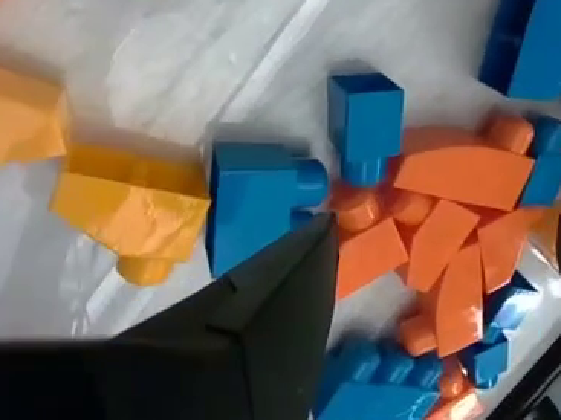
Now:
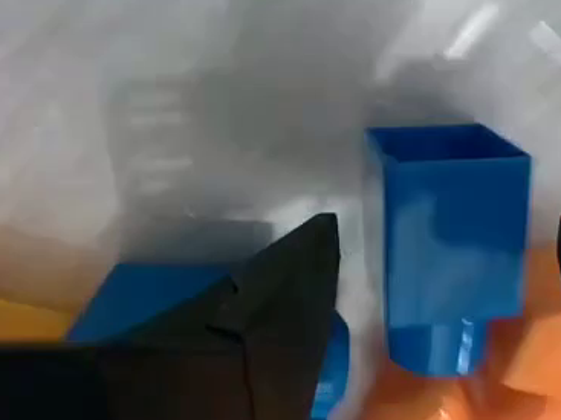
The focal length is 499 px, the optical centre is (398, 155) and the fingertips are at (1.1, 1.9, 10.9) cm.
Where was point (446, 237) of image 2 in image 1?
[369, 124]
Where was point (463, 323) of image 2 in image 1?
[377, 159]
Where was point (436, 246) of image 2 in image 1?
[364, 128]
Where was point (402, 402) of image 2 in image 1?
[349, 199]
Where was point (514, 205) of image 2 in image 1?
[397, 110]
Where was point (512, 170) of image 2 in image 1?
[396, 95]
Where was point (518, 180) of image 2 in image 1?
[399, 100]
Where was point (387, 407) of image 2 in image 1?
[341, 201]
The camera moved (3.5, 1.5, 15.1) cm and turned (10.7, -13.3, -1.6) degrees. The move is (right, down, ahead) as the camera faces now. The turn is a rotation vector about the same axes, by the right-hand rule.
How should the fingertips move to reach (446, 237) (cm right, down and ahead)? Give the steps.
Match in image 1: (369, 124)
Lens distortion: small
With the camera's turn undone = (369, 124) rotated by (-10.7, 13.3, 1.6) degrees = (486, 219)
Parallax in x = 486 - 446 = 40 px
Pixels from centre = 486 - 398 = 88 px
Depth = (focal length * move right - pixels from centre * move ahead) / parallax = (499 * 3.5 - 88 * 15.1) / 40 = (1746.5 - 1328.8) / 40 = 417.7 / 40 = 10.4 cm
Right of the camera = (x - centre x) * depth / focal length = (446 - 398) * 10.4 / 499 = 1.0 cm
Down from the camera = (y - centre y) * depth / focal length = (237 - 155) * 10.4 / 499 = 1.7 cm
Offset = (right, down, depth) - fingertips = (1.0, 1.7, 10.4) - (1.1, 1.9, 10.9) = (-0.1, -0.2, -0.5) cm
Would the fingertips close on that exact spot? yes
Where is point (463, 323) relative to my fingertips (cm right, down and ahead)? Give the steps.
Match in image 1: (377, 159)
Lens distortion: small
With the camera's turn undone = (377, 159) rotated by (-10.7, 13.3, 1.6) degrees = (494, 256)
Parallax in y = 256 - 323 = -67 px
Pixels from centre = 256 - 155 = 101 px
Depth = (focal length * move down - pixels from centre * move ahead) / parallax = (499 * 1.5 - 101 * 15.1) / (-67) = (748.5 - 1525.1) / (-67) = -776.6 / (-67) = 11.6 cm
Right of the camera = (x - centre x) * depth / focal length = (463 - 398) * 11.6 / 499 = 1.5 cm
Down from the camera = (y - centre y) * depth / focal length = (323 - 155) * 11.6 / 499 = 3.9 cm
Offset = (right, down, depth) - fingertips = (1.5, 3.9, 11.6) - (1.1, 1.9, 10.9) = (0.4, 2.0, 0.7) cm
Would the fingertips close on that exact spot? no
